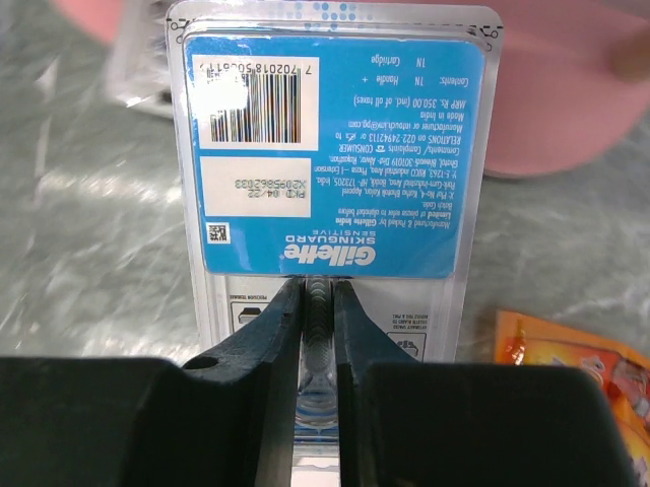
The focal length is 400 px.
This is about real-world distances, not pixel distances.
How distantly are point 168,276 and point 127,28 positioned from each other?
149 mm

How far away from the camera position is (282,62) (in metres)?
0.105

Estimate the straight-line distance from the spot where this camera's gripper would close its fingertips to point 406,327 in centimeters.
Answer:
3.6

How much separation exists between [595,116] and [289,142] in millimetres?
224

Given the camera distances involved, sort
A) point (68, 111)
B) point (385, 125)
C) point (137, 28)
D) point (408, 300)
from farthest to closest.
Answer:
1. point (68, 111)
2. point (137, 28)
3. point (408, 300)
4. point (385, 125)

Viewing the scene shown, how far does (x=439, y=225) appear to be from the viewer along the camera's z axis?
120mm

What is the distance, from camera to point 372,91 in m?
0.107

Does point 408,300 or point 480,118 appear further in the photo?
point 408,300

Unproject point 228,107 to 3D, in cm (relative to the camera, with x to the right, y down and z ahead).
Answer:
(-2.8, -3.7, 10.8)

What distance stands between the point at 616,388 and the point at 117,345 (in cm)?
32.4

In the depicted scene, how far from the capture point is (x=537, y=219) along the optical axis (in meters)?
0.271

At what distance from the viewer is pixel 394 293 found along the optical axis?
141 mm

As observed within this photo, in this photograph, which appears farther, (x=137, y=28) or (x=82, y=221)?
(x=82, y=221)

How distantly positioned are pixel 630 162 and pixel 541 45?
10.7cm

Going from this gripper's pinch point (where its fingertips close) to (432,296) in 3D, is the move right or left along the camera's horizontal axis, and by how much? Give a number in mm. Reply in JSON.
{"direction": "right", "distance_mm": 41}

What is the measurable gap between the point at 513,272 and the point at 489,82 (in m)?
0.191

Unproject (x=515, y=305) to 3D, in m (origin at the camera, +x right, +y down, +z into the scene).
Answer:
(0.125, 0.044, 0.271)

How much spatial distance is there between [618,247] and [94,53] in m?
0.374

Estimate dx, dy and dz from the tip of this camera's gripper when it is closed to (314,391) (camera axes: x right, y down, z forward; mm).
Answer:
(-2, 39, 4)

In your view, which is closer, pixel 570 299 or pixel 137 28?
pixel 137 28

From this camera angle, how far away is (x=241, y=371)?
0.069 m

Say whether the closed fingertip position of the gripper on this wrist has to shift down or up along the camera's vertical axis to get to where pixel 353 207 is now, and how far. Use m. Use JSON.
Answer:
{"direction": "up", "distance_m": 0.029}

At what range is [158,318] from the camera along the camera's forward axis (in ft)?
0.856

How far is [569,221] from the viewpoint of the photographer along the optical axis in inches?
10.70

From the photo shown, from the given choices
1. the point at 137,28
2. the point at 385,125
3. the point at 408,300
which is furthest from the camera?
the point at 137,28

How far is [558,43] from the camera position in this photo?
0.790 feet

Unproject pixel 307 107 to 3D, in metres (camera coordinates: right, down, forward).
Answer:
(-0.007, -0.037, 0.109)
